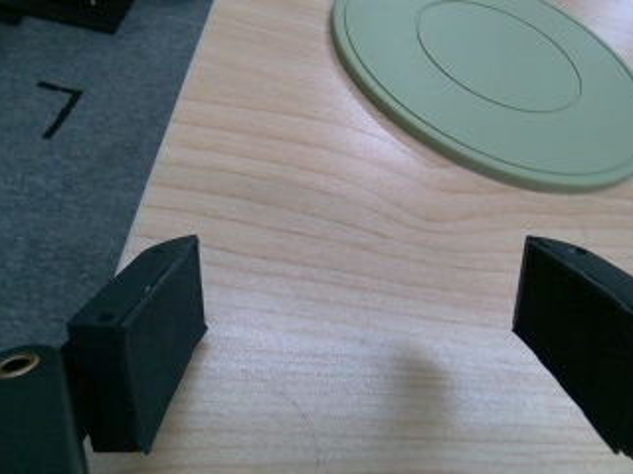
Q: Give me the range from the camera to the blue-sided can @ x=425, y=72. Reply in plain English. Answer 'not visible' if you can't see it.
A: not visible
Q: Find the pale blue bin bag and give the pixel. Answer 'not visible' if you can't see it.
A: not visible
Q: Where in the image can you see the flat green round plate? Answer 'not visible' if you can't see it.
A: x=497, y=83
